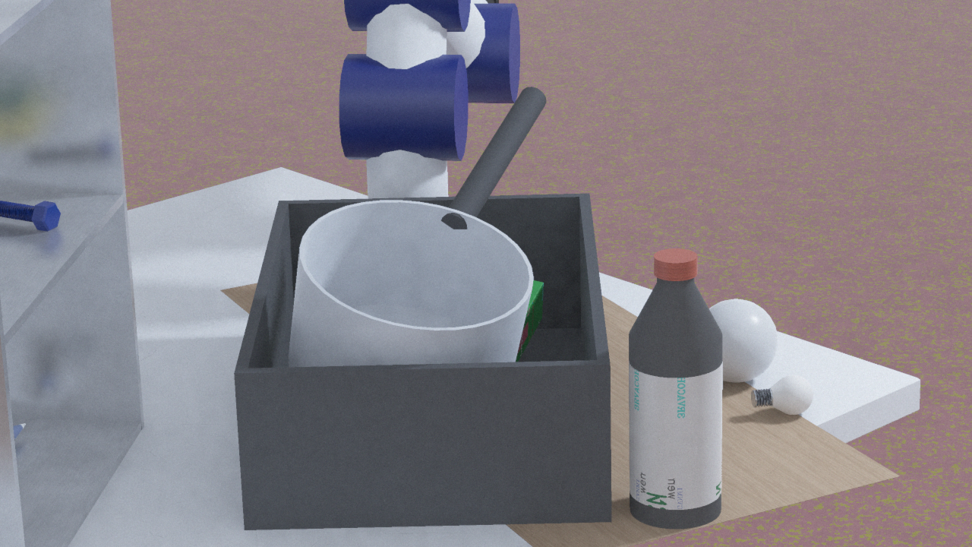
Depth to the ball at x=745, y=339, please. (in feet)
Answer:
6.3 feet.
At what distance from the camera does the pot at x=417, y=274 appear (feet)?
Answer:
6.1 feet.
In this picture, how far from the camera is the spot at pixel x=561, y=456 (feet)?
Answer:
5.6 feet.
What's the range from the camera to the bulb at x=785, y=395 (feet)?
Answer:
6.2 feet.
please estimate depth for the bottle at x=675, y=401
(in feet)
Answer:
5.5 feet.
